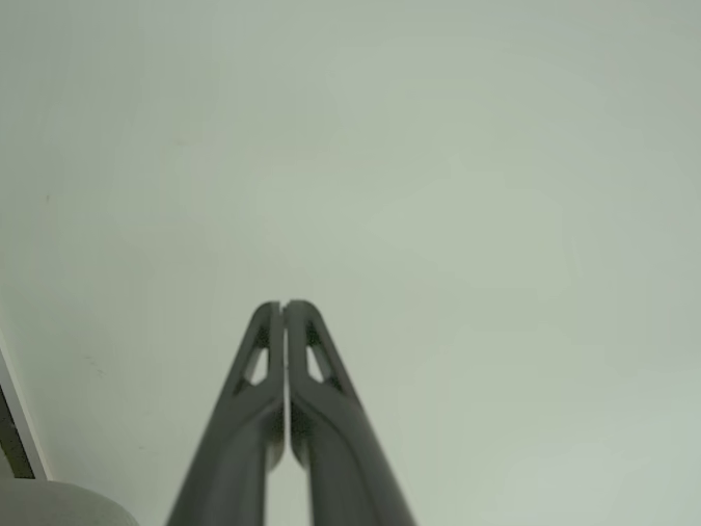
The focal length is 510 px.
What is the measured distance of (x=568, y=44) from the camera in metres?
0.60

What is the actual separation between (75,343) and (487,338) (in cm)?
62.8

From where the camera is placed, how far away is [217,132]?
60.1 centimetres

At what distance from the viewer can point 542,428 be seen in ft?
2.92

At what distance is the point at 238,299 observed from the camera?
28.10 inches

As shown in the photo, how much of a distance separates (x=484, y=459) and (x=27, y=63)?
0.92 metres

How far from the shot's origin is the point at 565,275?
74.9 centimetres

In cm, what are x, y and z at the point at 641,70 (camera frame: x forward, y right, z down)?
(62.3, 32.7, -21.9)

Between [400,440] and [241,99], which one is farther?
[400,440]

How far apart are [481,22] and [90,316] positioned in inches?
25.16

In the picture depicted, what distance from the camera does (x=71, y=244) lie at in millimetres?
647

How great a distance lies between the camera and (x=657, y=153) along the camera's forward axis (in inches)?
26.53

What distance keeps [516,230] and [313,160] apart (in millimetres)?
287

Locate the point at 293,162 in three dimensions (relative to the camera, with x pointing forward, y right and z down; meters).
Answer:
(0.631, -0.072, -0.125)

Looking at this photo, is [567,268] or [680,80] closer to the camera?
[680,80]

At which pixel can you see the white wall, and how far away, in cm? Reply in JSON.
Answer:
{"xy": [439, 139], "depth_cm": 63.9}

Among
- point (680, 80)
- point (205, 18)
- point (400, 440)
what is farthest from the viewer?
point (400, 440)

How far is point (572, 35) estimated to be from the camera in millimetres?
597
